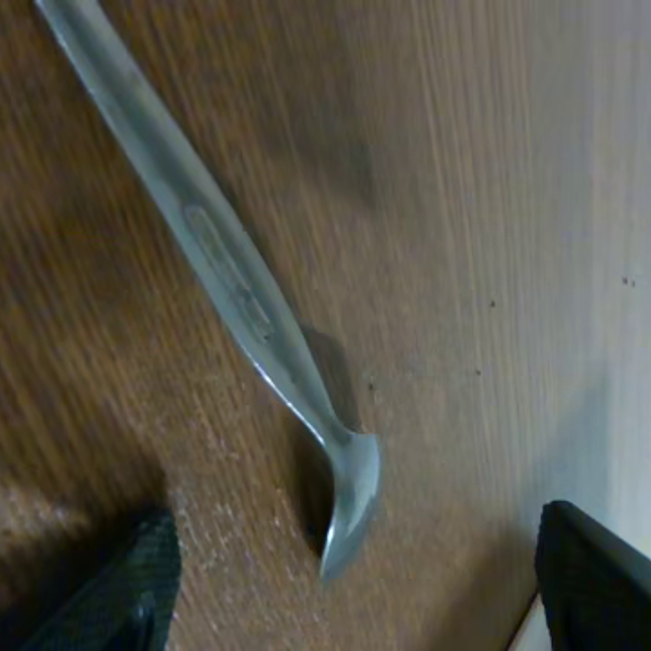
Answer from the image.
The utensil at (241, 290) is located 1.7 in from the end effector's fingertips.
